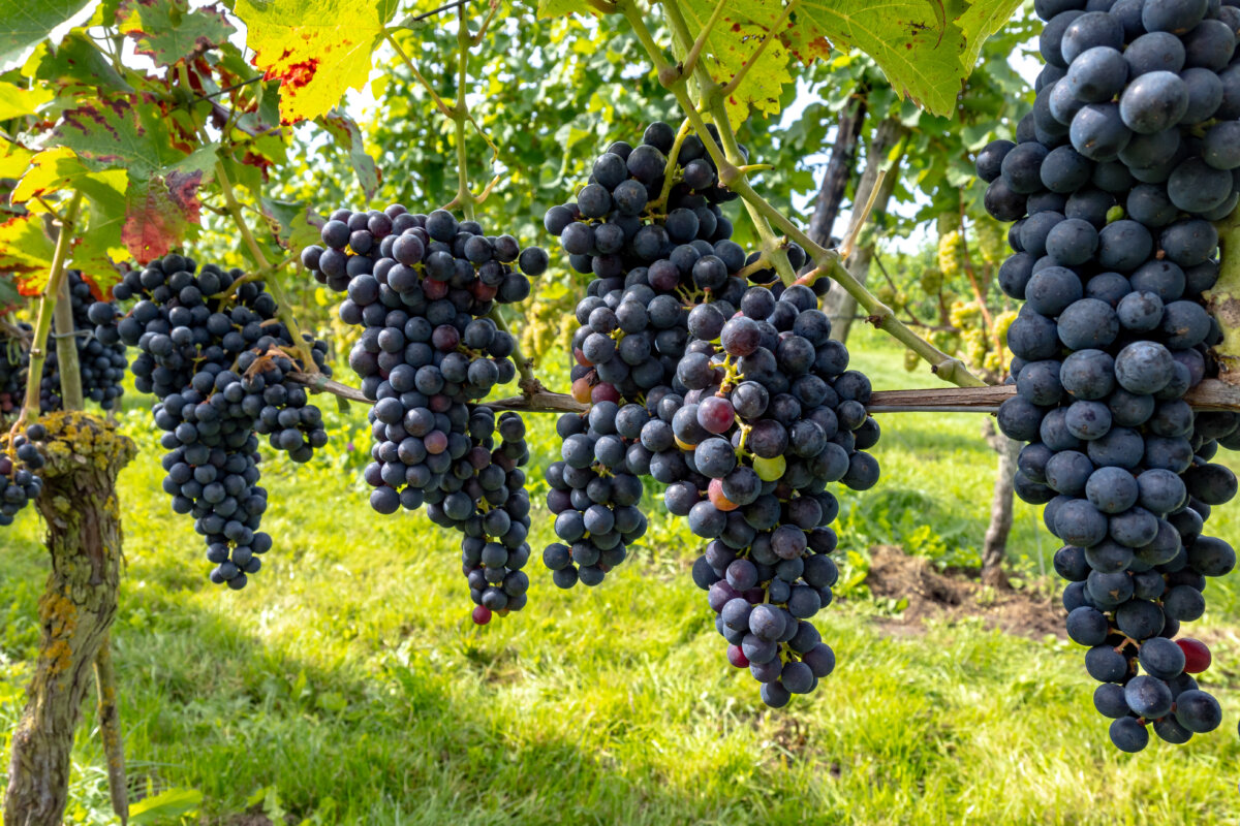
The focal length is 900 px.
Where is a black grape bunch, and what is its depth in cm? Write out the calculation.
Pixel: (637, 335)
Endpoints: (588, 583), (674, 130)
Size in the image = sqrt((674 - 588)**2 + (583 - 130)**2) = 461 px
True size ~ 17.7 cm
Distance from the camera = focal length * true size / size in the image = 900 * 17.7 / 461 = 34.6 cm
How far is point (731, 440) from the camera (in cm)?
30.9
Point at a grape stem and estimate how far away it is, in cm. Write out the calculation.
Pixel: (49, 312)
Endpoints: (11, 443), (79, 191)
Size in the image = sqrt((79 - 11)**2 + (443 - 191)**2) = 261 px
True size ~ 15.3 cm
Distance from the camera = focal length * true size / size in the image = 900 * 15.3 / 261 = 52.8 cm
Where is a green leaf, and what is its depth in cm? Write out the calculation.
Pixel: (119, 136)
Endpoints: (58, 125), (184, 154)
Size in the image = sqrt((184 - 58)**2 + (154 - 125)**2) = 129 px
True size ~ 6.3 cm
Distance from the camera = focal length * true size / size in the image = 900 * 6.3 / 129 = 44.0 cm
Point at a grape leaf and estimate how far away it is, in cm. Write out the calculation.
Pixel: (165, 205)
Endpoints: (130, 254), (211, 144)
Size in the image = sqrt((211 - 130)**2 + (254 - 144)**2) = 137 px
True size ~ 6.8 cm
Distance from the camera = focal length * true size / size in the image = 900 * 6.8 / 137 = 44.7 cm
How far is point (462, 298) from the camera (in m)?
0.410
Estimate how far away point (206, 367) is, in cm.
51.4
